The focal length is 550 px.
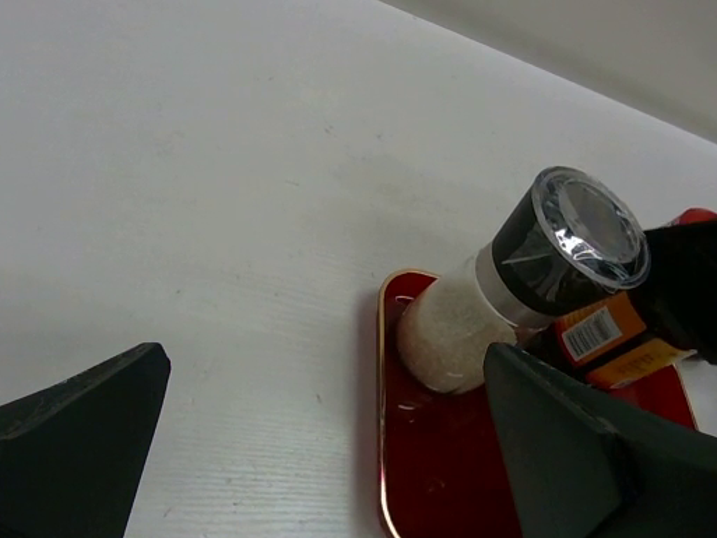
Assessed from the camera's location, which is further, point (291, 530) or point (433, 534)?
point (433, 534)

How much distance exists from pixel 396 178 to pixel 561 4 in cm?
32.9

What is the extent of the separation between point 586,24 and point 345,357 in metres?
0.500

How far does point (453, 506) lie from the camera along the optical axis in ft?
0.924

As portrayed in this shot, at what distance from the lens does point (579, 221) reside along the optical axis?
0.748 feet

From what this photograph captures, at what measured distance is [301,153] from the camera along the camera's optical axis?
0.381m

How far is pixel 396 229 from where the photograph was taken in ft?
1.243

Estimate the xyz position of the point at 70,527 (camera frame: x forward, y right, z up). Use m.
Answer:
(0.095, -0.053, -0.047)

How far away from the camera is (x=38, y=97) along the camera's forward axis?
1.031 ft

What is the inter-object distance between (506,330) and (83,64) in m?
0.302

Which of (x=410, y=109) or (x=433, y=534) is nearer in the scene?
(x=433, y=534)

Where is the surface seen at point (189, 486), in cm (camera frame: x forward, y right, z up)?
(23.5, -7.5, -9.7)

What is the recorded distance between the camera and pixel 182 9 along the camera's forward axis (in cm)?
41.3

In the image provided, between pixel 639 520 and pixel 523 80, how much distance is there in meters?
0.575

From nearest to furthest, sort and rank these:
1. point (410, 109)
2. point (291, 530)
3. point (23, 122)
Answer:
1. point (291, 530)
2. point (23, 122)
3. point (410, 109)

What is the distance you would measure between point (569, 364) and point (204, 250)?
0.212 meters

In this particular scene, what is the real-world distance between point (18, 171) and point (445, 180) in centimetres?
28.9

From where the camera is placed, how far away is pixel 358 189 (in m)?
0.385

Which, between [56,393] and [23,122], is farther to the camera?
[23,122]

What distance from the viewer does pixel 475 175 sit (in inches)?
17.85

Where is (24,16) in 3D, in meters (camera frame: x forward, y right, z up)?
(0.344, -0.212, 0.161)

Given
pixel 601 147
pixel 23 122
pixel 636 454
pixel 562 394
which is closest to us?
pixel 636 454

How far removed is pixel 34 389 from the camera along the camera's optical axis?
0.230 metres
